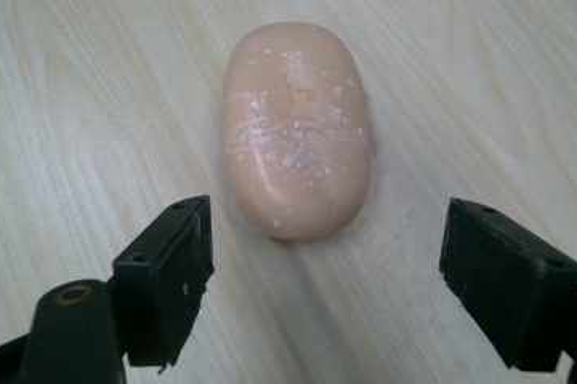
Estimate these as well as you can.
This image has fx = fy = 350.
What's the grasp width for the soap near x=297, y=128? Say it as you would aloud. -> six centimetres
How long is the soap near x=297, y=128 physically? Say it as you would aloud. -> nine centimetres
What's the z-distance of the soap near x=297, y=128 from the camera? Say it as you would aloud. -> thirteen centimetres
